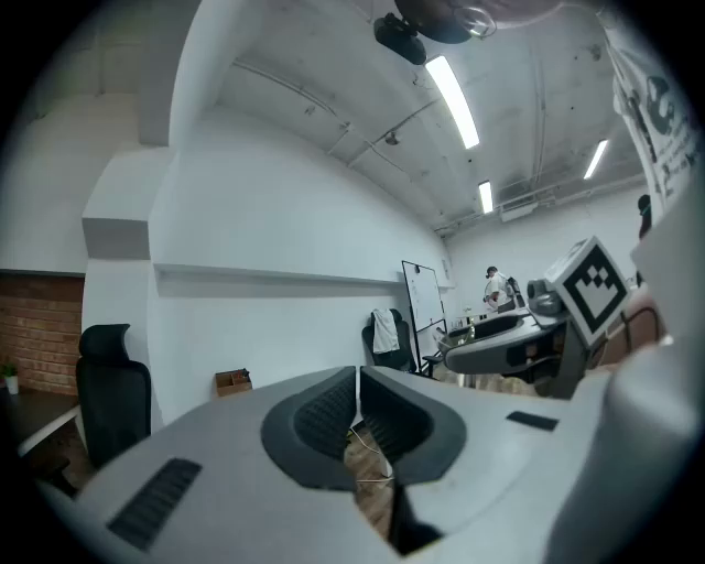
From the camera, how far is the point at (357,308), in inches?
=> ~67.5 inches
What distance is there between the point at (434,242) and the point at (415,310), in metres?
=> ~2.730 metres
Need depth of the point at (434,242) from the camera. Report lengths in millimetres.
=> ~3952 millimetres
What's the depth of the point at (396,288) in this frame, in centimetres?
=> ~234.6 centimetres
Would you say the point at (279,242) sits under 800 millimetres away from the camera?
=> No
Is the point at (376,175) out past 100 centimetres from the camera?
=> Yes
